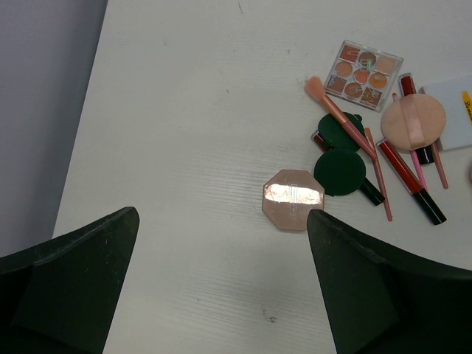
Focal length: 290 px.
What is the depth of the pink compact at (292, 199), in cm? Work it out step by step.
Physical span ≈ 6.2 cm
Endpoints: (271, 221), (314, 178)
Span in the image = √((314 - 271)² + (221 - 178)²) = 61 px
Distance from the camera = focal length × physical span / span in the image = 290 × 6.2 / 61 = 29.5 cm
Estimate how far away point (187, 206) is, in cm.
34.1
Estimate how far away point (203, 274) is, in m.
0.326
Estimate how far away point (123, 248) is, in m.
0.132
